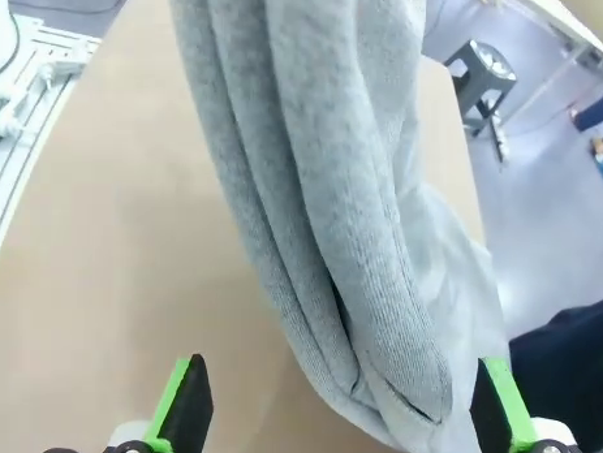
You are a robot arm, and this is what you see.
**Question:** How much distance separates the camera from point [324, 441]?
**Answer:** 411mm

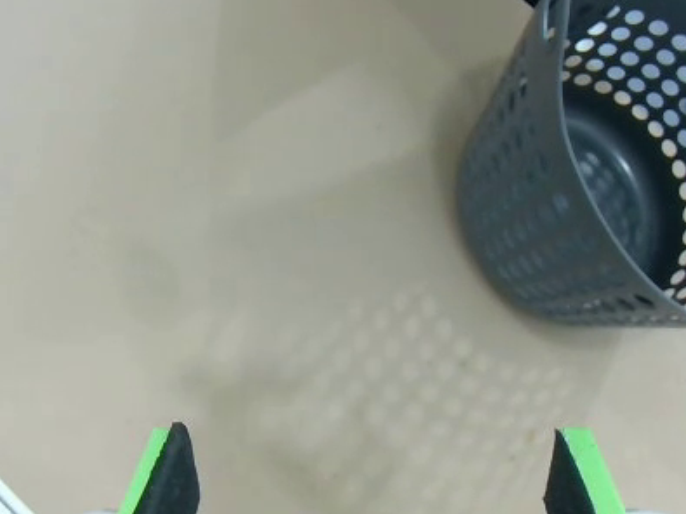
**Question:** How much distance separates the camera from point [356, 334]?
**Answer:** 445mm

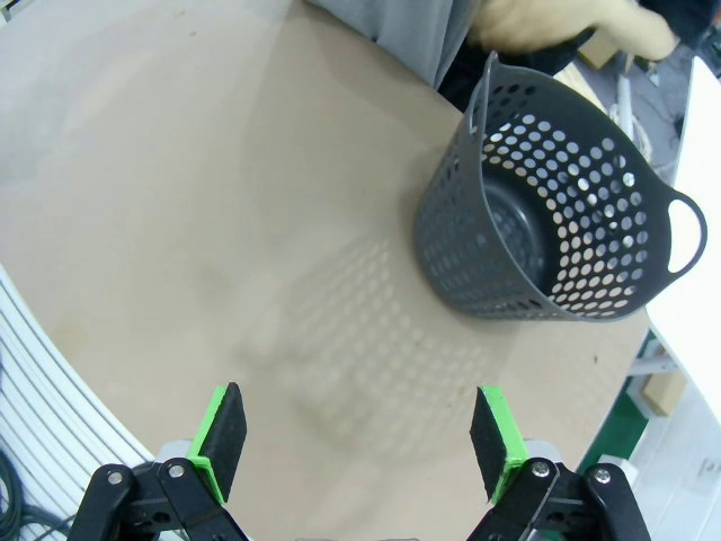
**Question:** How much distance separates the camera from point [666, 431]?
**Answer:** 1236mm

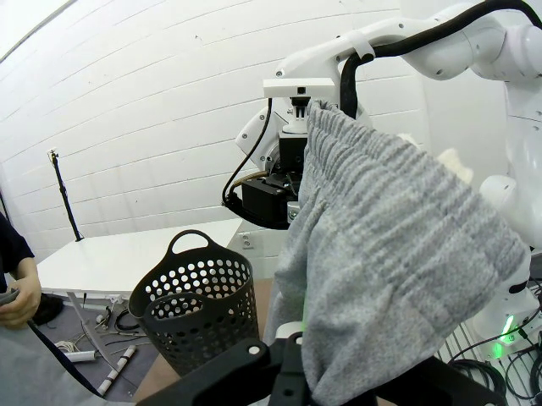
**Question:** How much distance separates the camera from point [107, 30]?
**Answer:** 1632mm

